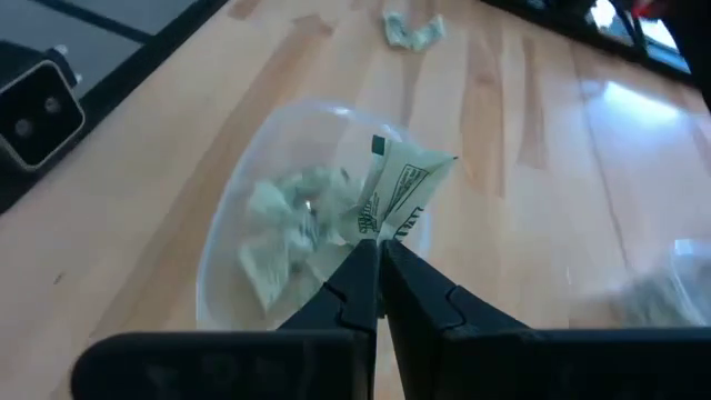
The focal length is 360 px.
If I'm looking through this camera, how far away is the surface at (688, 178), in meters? 0.361 m, roughly.
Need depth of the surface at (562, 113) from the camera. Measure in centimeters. Maybe 36.7 cm.
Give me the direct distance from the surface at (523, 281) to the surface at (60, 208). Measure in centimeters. approx 27.3 cm
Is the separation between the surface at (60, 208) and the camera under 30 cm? Yes.
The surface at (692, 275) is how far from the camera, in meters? Close to 0.212 m.
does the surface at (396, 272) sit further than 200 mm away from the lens No.
